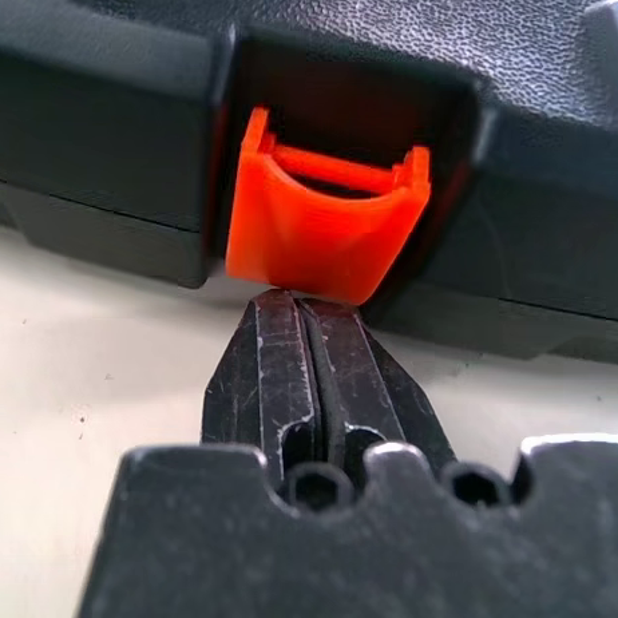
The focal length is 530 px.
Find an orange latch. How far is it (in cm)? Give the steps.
Location: (297, 237)
Edge pixels: (235, 189), (409, 231)
Size in the image = √((409 - 235)² + (231 - 189)²) = 179 px
True size ≈ 2.5 cm
Distance from the camera = focal length × true size / size in the image = 530 × 2.5 / 179 = 7.4 cm
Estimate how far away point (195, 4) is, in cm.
6.5
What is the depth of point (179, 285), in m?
0.113
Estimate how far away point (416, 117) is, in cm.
6.9
